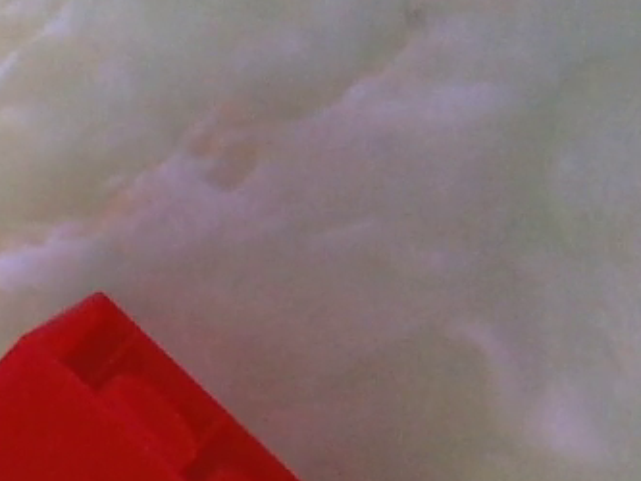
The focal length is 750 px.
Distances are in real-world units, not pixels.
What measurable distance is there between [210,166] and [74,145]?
0.060ft

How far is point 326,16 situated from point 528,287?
44 mm

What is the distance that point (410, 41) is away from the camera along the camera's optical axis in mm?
98

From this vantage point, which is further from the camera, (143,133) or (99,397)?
(143,133)

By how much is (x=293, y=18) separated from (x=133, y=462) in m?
0.059

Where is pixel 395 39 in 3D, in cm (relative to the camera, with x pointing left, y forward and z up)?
(-0.9, 9.8, 2.6)

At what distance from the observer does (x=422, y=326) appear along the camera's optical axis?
0.101 m

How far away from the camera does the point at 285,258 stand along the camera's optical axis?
0.099 m

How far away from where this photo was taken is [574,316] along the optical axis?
10.2cm

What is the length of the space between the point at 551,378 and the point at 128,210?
0.060 m

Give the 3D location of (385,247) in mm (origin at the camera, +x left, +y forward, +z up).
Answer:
(-8, 100, -1)

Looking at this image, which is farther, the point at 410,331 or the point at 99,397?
the point at 410,331

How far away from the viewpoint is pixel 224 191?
98 millimetres

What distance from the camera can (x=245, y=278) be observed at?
0.099 m

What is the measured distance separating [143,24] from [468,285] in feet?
0.178

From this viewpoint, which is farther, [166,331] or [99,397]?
[166,331]

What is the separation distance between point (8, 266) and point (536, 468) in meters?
0.076

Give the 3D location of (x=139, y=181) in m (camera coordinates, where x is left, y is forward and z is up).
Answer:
(0.024, 0.097, 0.008)

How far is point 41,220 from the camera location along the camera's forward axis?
0.318 feet

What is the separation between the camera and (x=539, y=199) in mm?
101

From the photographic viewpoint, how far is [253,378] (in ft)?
0.329
